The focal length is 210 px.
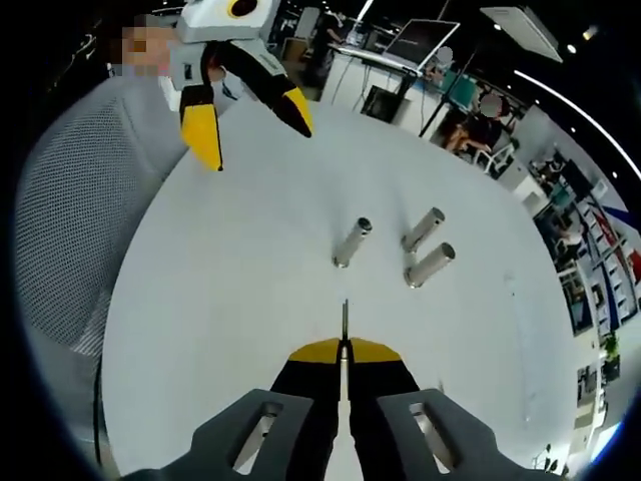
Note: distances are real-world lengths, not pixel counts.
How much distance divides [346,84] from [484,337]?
208.5 cm

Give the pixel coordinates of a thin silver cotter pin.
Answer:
(346, 319)

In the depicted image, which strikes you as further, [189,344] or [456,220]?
[456,220]

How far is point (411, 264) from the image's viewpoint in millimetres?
247

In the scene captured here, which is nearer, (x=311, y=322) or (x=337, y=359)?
(x=337, y=359)

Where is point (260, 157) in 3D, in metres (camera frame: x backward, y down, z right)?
(-0.271, -0.123, -0.103)

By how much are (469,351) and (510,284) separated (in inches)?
8.45

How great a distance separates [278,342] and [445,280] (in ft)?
0.711

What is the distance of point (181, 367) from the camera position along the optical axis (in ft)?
0.380

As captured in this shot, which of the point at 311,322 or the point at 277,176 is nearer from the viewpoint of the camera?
the point at 311,322

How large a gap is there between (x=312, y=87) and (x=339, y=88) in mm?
1382

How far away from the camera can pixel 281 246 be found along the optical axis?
0.679 feet

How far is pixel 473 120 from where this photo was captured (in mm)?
1581

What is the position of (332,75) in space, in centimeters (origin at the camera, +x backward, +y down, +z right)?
(-150.4, -155.8, -1.6)

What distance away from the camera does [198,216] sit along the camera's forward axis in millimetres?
193

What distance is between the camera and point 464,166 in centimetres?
54.9

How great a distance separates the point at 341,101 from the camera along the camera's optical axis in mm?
1703

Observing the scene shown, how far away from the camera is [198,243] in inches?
7.02
